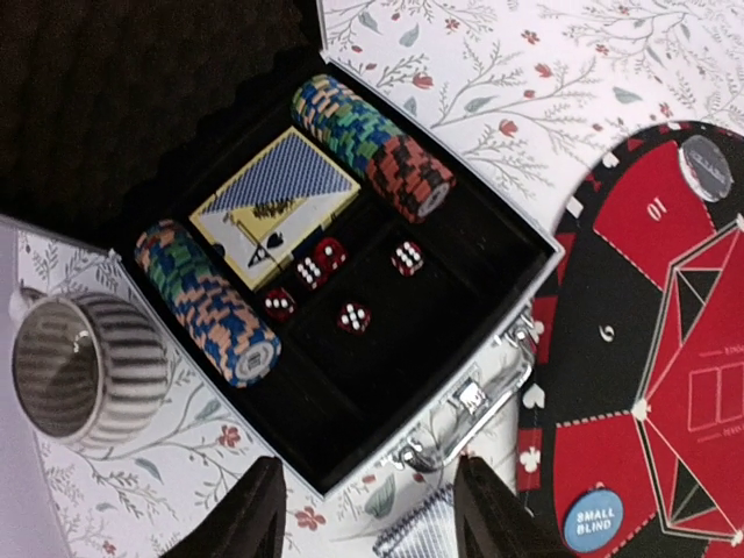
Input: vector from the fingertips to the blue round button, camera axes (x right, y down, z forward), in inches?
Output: (6.1, 4.8, 4.4)
